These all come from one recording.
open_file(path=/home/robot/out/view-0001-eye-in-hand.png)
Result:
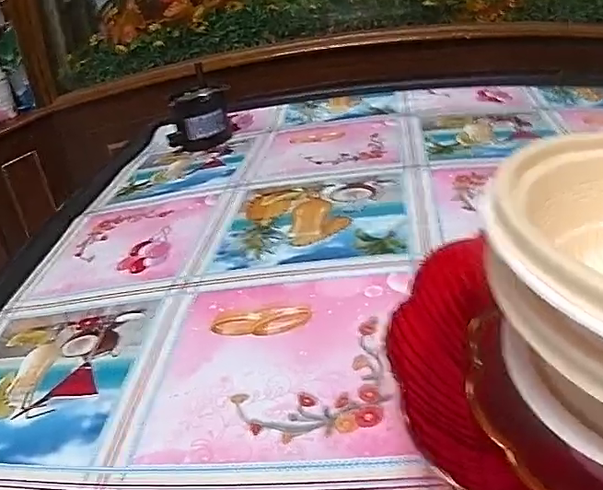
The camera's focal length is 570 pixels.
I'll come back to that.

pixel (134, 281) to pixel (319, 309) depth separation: 7 centimeters
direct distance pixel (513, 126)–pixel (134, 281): 37 centimeters
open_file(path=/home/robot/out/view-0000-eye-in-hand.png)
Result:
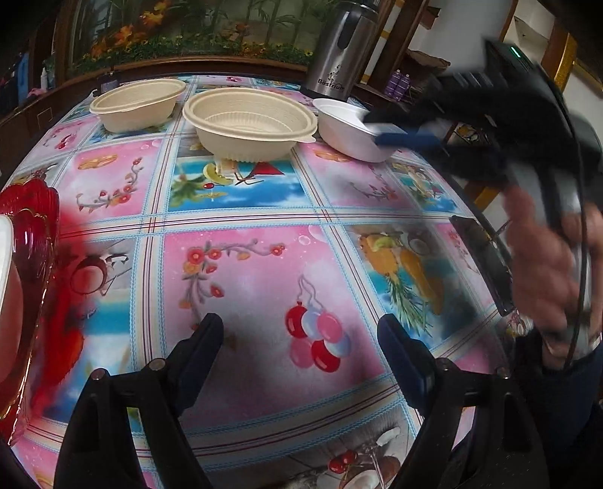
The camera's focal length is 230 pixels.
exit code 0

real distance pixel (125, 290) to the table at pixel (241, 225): 10 centimeters
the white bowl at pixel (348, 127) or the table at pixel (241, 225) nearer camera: The table
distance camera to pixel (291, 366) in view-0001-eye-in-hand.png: 26 centimeters
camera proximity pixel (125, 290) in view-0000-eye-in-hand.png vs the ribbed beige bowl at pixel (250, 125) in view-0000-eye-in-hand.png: Pixel (125, 290) in view-0000-eye-in-hand.png
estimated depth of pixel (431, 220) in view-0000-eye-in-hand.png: 26 centimeters
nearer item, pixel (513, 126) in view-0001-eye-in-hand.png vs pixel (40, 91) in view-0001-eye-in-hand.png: Pixel (513, 126) in view-0001-eye-in-hand.png
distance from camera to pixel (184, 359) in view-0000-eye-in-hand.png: 7 centimeters
